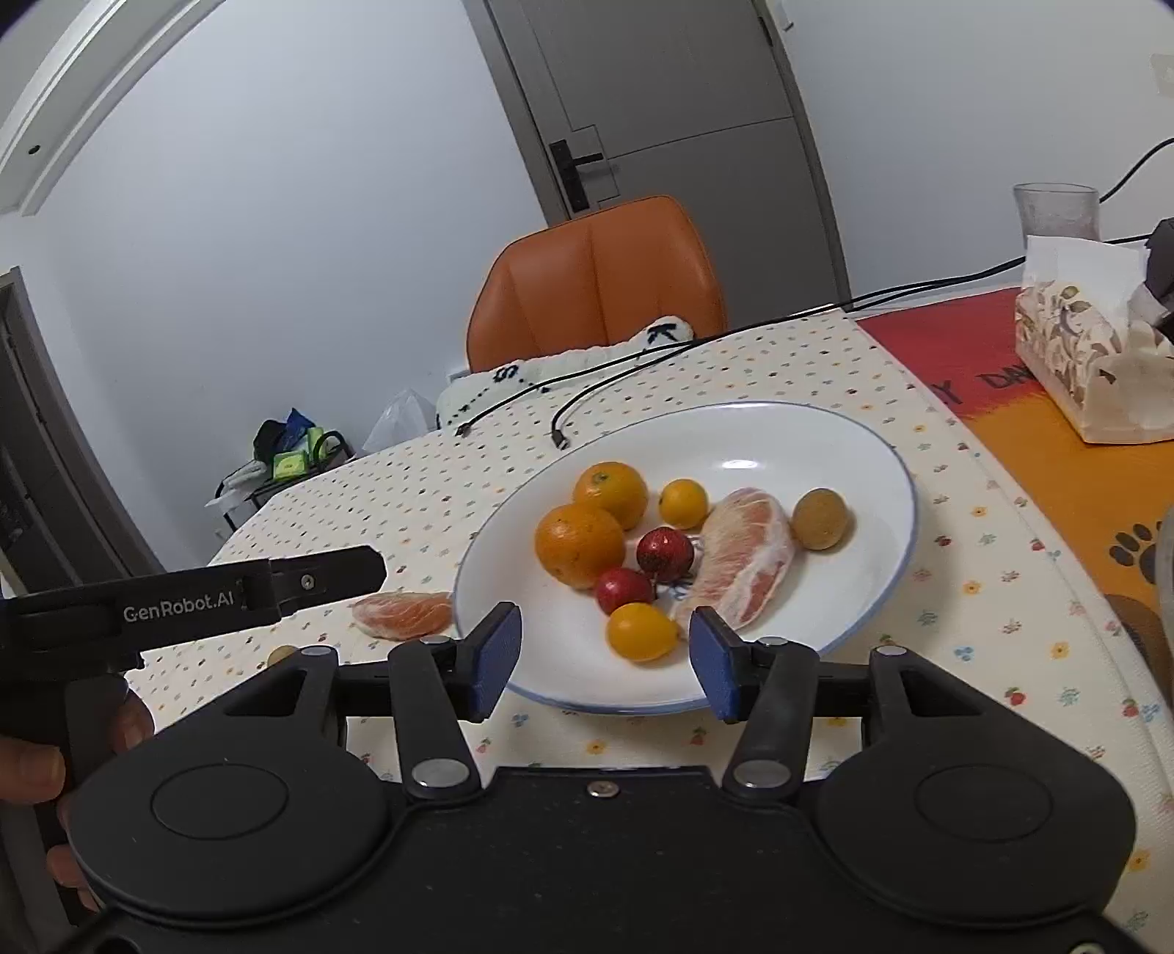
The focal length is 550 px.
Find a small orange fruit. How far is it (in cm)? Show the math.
Position in the image: (577, 538)
Endpoints: (545, 569), (612, 517)
Apparent size = sqrt((612 - 545)^2 + (569 - 517)^2) = 85 px
Physical size ≈ 4.0 cm
Distance from the camera = focal length * physical size / apparent size = 550 * 4.0 / 85 = 25.9 cm
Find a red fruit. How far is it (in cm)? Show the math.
Position in the image: (617, 588)
Endpoints: (595, 596), (649, 580)
Apparent size = sqrt((649 - 595)^2 + (596 - 580)^2) = 56 px
Physical size ≈ 2.4 cm
Distance from the camera = focal length * physical size / apparent size = 550 * 2.4 / 56 = 23.6 cm
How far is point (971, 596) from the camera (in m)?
0.181
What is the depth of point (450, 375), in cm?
183.0
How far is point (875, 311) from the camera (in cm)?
48.2
